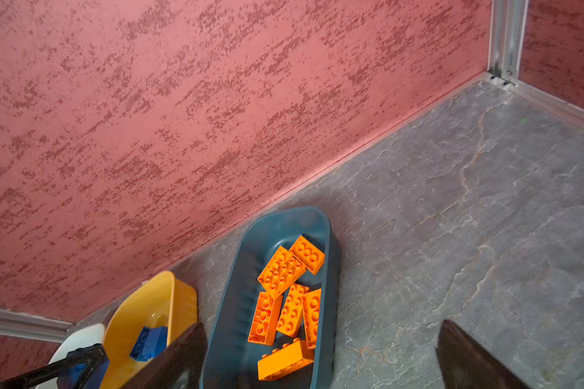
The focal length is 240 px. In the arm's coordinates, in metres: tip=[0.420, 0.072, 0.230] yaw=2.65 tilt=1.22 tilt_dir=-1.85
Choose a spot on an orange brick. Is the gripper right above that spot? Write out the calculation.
Orange brick: at (289, 323)
Where the gripper would land: (421, 380)
Offset right in the image ≈ -0.154 m
Offset up in the image ≈ 0.068 m
Image right, in the arm's axes = (cos(yaw), sin(yaw)) = (cos(2.65), sin(2.65)) = (-0.882, 0.472)
Image up, in the arm's axes = (-sin(yaw), cos(yaw)) = (-0.472, -0.882)
Move = offset right × image right + offset up × image up = -0.154 × (-0.882, 0.472) + 0.068 × (-0.472, -0.882) = (0.104, -0.133) m
Goal = tip + move = (0.420, 0.072) + (0.104, -0.133) = (0.524, -0.061) m
Distance to move = √(0.104² + (-0.133)²) = 0.169 m
Lined up (within 0.02 m)? 0.169 ≥ 0.02, so no
